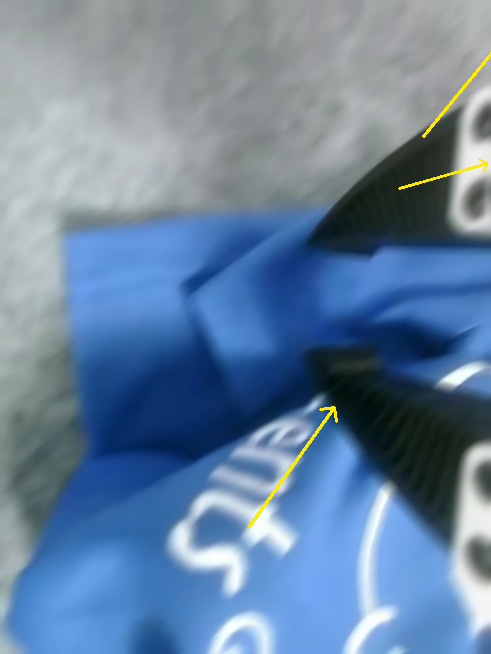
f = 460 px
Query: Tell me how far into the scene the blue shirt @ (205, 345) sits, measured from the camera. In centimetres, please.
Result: 12.7 cm
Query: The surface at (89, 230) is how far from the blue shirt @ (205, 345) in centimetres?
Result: 4.3 cm
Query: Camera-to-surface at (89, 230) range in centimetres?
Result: 12.0 cm
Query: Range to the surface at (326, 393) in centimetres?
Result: 12.0 cm
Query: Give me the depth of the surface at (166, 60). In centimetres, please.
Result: 12.9 cm
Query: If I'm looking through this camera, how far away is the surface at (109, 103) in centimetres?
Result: 12.3 cm
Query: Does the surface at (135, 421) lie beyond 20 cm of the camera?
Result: no
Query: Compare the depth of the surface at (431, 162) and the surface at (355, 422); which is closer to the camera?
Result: the surface at (431, 162)
